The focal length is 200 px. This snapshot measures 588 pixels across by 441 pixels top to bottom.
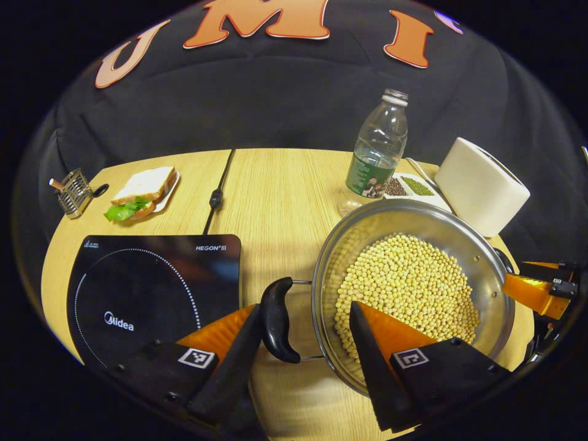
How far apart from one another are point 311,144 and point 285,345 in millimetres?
502

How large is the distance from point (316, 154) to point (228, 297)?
435mm

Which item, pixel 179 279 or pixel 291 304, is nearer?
pixel 179 279

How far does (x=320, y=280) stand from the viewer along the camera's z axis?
143 mm

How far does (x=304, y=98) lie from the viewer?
0.362m

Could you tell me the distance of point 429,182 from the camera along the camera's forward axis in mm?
420

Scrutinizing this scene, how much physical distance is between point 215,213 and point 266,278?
0.153m

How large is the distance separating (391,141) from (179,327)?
322mm

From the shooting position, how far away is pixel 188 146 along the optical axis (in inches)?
17.67

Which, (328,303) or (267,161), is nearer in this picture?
(328,303)

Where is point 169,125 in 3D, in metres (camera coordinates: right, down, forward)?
(-0.334, -0.286, 0.376)

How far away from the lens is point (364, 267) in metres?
0.215

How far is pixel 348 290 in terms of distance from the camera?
195 millimetres

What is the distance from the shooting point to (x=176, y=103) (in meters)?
0.325

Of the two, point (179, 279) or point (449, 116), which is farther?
point (449, 116)

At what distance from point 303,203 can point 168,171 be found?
28.0 centimetres

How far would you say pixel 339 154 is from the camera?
19.18 inches

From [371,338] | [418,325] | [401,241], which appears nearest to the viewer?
[371,338]

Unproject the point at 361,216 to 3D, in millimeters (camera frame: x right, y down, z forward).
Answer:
(72, -5, 198)

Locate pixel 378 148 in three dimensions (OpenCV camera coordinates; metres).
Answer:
(0.103, -0.102, 0.208)

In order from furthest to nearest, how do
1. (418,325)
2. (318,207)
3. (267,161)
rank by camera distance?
(267,161)
(318,207)
(418,325)

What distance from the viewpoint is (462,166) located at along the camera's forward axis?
283mm

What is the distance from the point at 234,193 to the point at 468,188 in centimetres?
47.6
